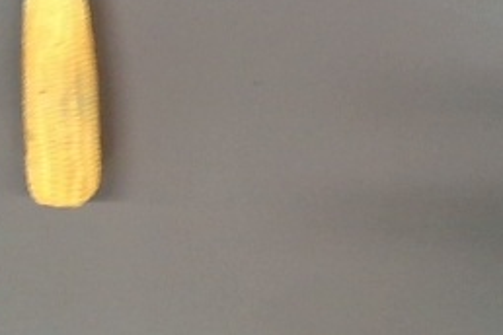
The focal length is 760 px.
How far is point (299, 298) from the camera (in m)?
0.57
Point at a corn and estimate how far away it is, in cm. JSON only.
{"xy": [59, 49], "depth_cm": 49.0}
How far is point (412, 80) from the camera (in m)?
0.53
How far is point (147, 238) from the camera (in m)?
0.56
